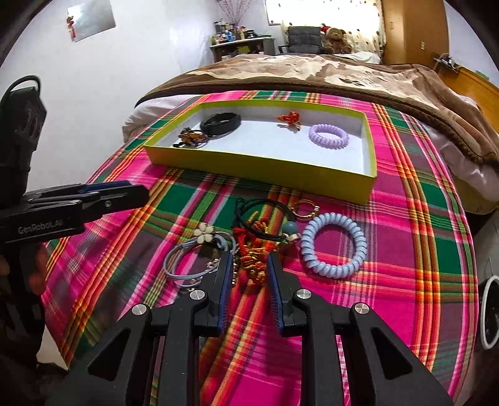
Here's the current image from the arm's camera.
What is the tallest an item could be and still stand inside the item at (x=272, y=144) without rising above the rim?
3.1 cm.
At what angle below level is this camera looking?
48 deg.
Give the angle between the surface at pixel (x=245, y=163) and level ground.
83 deg.
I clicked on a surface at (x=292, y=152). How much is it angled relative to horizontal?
1 deg.
